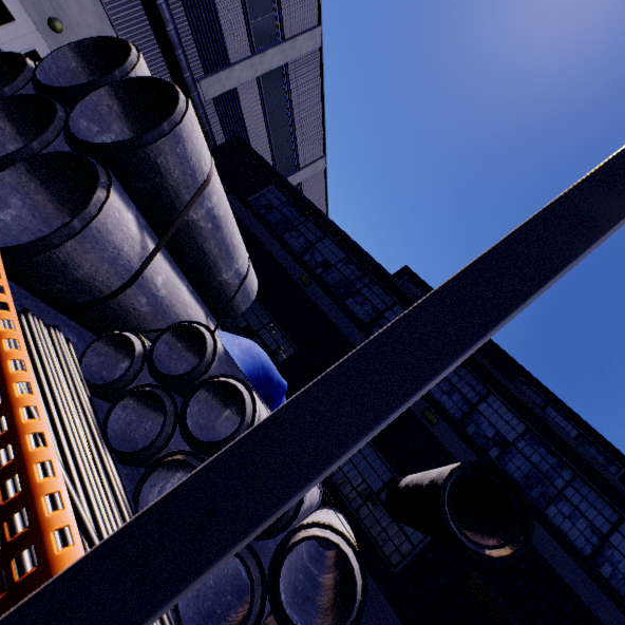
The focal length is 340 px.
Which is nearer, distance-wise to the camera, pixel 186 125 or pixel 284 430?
pixel 284 430

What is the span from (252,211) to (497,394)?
11.0 meters

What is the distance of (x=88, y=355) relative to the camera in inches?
196

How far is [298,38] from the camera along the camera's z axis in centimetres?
1746

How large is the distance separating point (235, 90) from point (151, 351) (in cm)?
1777

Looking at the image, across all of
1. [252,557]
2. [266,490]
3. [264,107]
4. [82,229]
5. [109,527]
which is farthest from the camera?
[264,107]

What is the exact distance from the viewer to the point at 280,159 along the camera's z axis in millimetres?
22831

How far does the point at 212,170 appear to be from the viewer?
6397mm

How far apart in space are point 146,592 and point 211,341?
176 inches

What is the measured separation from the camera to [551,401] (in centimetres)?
1262

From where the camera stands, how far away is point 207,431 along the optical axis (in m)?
5.08

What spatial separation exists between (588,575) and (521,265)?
35.5 ft

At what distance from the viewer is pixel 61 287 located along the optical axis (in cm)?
466

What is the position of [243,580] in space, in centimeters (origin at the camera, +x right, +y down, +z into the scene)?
(-111, 427, 546)

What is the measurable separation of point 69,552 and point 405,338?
125 cm

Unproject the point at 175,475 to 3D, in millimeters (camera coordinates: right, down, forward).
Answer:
(-1905, 2261, 4694)

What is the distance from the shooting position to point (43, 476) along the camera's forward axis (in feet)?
9.22

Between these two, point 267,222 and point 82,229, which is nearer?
point 82,229

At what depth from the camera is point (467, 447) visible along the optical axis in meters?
9.33

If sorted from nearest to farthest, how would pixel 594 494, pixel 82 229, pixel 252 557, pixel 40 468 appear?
pixel 40 468 → pixel 252 557 → pixel 82 229 → pixel 594 494

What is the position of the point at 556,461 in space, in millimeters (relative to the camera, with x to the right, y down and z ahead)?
(6451, 3941, 9169)

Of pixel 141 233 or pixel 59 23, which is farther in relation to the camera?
pixel 59 23

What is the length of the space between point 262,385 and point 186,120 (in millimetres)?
4538
